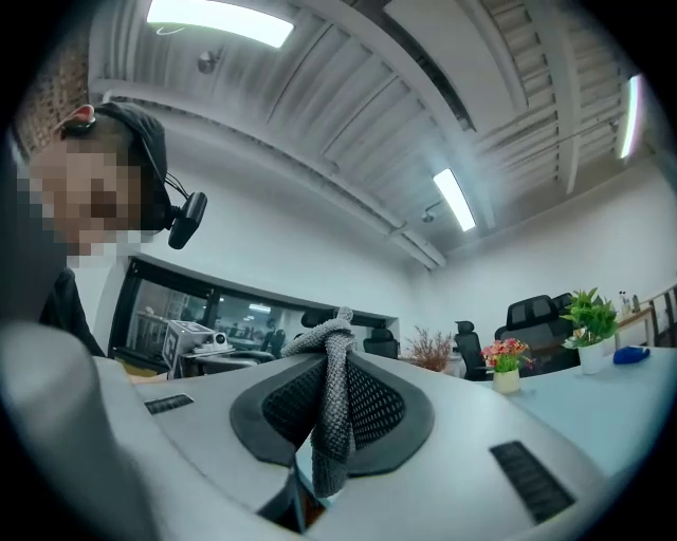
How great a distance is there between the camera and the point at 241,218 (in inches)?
68.31

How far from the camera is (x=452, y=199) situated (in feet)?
5.64

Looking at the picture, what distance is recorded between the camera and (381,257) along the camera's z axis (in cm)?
324.1

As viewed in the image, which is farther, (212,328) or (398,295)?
(398,295)

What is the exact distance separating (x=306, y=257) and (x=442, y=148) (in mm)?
2504

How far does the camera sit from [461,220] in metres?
2.02

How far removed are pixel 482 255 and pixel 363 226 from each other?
258.6 cm

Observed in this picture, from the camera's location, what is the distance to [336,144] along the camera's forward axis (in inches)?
71.81

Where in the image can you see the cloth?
(330, 412)

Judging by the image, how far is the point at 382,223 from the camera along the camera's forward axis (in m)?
2.41

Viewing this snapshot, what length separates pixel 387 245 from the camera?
3.55 metres

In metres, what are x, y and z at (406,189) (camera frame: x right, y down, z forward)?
(1.176, -1.400, 2.422)

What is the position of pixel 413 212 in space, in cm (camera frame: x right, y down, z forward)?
(148.2, -115.9, 286.5)

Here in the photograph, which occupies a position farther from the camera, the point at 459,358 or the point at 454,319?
the point at 454,319

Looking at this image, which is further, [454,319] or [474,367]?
[454,319]

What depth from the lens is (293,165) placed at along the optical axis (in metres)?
1.61

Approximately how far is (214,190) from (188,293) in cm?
126.6

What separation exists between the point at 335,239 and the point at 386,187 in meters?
1.23
